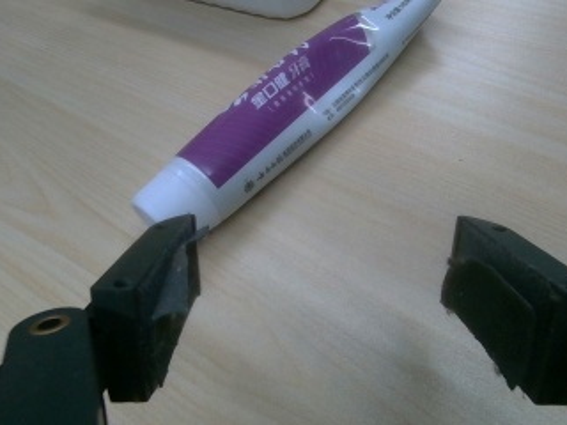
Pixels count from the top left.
**Question:** Looking at this photo, would you say the surface at (39,160) is nearer to the camera than the toothpaste tube seen at (286,110)? Reply YES or NO.
**Answer:** NO

**Question:** The surface at (488,27) or the surface at (199,330): which one is nearer the camera?
**Answer:** The surface at (199,330)

**Question:** How far off is the surface at (438,333) from whoever took this picture?
**Answer:** 12 centimeters

**Question:** Depth order question: does the surface at (195,208) come after the surface at (147,59) going away from the camera? Reply YES or NO.
**Answer:** NO

**Question:** Give an estimate of the distance between the toothpaste tube seen at (286,110) and the surface at (39,160).
**Answer:** 12 centimeters

**Question:** What's the straight distance from the surface at (195,208) over to the surface at (546,236)?
**Answer:** 13 centimeters

